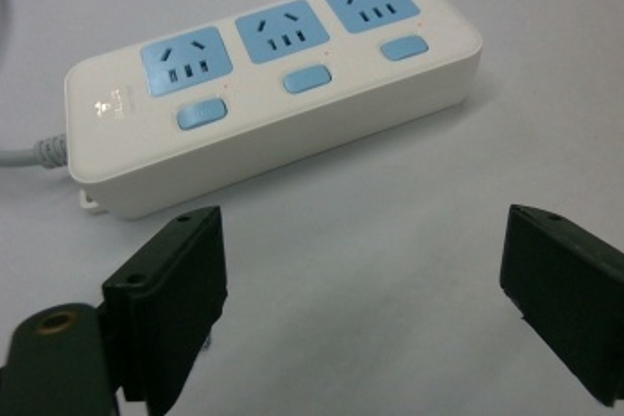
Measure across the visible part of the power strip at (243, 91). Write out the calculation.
True span ≈ 16.5 cm
Edges: (67, 155), (458, 14)
Apparent span = sqrt((458 - 67)^2 + (155 - 14)^2) = 416 px
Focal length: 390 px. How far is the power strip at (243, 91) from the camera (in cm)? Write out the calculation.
Distance from the camera = focal length * true span / apparent span = 390 * 16.5 / 416 = 15.5 cm
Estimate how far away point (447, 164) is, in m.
0.163
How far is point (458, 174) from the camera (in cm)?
16.0
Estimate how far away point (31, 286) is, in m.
0.146
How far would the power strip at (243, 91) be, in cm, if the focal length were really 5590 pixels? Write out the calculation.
Distance from the camera = focal length * true span / apparent span = 5590 * 16.5 / 416 = 221.7 cm
